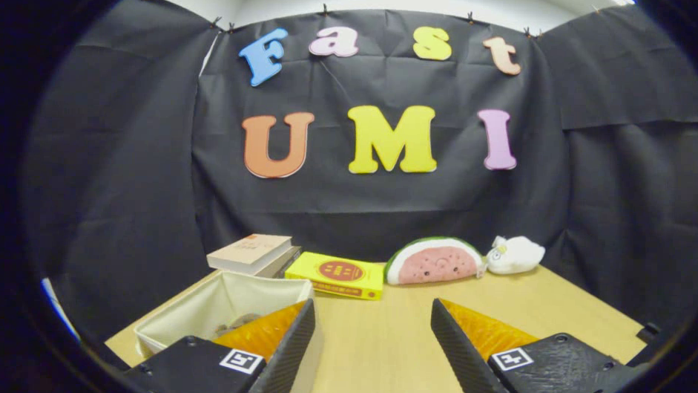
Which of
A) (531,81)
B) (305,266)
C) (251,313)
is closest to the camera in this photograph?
(251,313)

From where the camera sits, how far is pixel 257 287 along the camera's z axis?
0.370m

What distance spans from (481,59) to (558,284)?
1.179 metres

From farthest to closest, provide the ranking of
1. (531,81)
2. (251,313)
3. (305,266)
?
(531,81) > (305,266) > (251,313)

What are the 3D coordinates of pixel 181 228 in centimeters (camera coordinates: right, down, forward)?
(-76.9, 15.9, 87.3)

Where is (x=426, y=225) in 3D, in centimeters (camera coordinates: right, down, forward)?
(31.1, 13.6, 93.1)

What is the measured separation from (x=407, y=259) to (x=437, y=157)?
52.9cm

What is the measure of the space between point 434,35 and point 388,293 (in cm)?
132.0

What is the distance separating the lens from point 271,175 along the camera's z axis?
0.994 meters

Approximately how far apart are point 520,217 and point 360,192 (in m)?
0.740

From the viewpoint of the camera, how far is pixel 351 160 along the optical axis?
97.0 cm

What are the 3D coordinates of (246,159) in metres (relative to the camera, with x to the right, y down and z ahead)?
(-0.467, -0.190, 1.002)

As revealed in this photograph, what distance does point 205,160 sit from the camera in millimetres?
974

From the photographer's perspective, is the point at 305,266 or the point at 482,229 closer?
the point at 305,266

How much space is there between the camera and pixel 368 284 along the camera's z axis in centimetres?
57.3

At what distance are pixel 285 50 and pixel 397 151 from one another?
85.6cm

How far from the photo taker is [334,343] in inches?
14.54

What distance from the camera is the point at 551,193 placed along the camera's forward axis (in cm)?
81.7

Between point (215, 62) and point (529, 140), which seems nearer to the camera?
point (529, 140)

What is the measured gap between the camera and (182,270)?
818 mm

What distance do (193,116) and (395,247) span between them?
126.9cm

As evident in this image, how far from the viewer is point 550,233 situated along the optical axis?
0.822 m

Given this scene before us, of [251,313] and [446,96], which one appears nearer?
[251,313]
